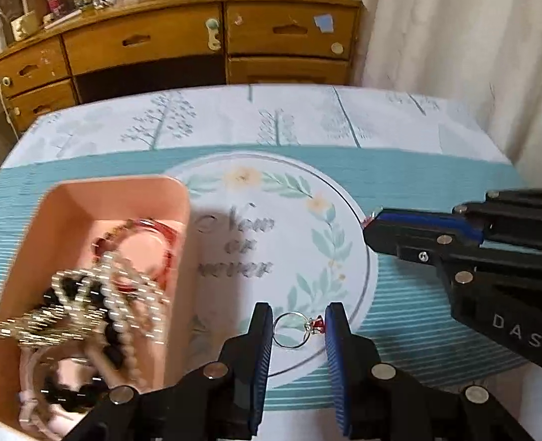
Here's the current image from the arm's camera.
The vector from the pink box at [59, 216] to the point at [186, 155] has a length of 5.2 in.
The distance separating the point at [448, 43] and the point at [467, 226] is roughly 17.2 in.
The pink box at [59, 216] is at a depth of 8.0 in.
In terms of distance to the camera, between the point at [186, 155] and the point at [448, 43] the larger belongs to the point at [448, 43].
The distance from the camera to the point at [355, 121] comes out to 12.9 in.
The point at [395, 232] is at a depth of 5.7 in.
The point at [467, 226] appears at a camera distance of 5.0 in.
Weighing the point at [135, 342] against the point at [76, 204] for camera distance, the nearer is the point at [135, 342].
